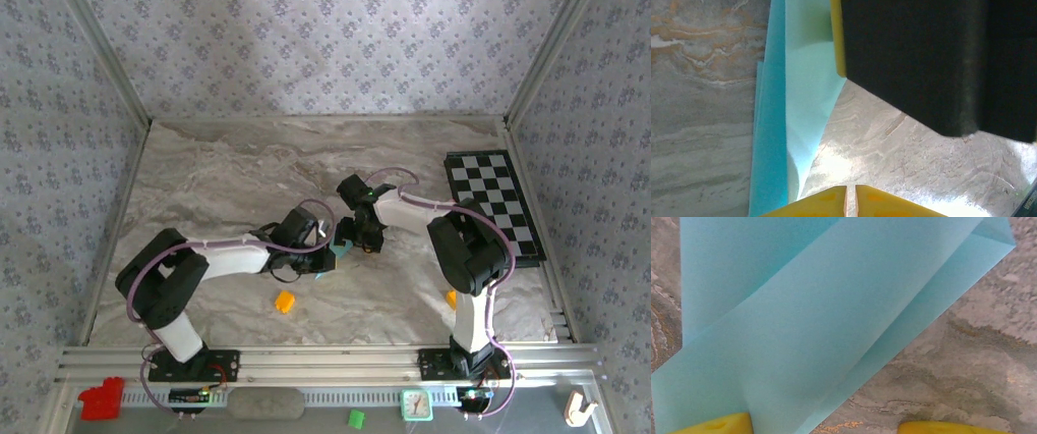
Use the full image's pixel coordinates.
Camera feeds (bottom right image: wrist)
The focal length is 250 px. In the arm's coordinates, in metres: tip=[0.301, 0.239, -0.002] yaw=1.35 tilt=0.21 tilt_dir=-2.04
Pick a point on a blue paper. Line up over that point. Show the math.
Blue paper: at (818, 322)
Spot straight below the gripper: (834, 423)
Gap right in the picture ≈ -0.004 m
Gap up in the picture ≈ 0.041 m
Picture right, in the arm's axes = (cos(yaw), sin(yaw)) = (cos(1.35), sin(1.35)) = (0.219, 0.976)
Picture up, in the arm's axes = (-sin(yaw), cos(yaw)) = (-0.976, 0.219)
Move = gap right * picture right + gap up * picture up = -0.004 * (0.219, 0.976) + 0.041 * (-0.976, 0.219) = (-0.041, 0.005) m
Goal = tip + move = (0.301, 0.239) + (-0.041, 0.005) = (0.260, 0.244) m
Distance to move = sqrt((-0.041)^2 + 0.005^2) = 0.041 m
Already lined up (within 0.02 m)? 0.041 >= 0.02, so no
